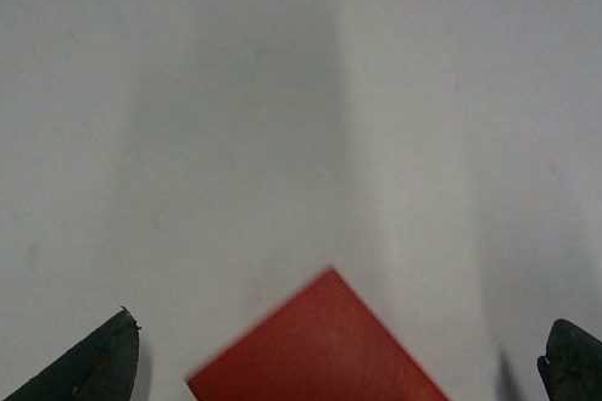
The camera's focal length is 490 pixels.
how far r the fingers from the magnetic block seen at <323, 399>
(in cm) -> 1.9
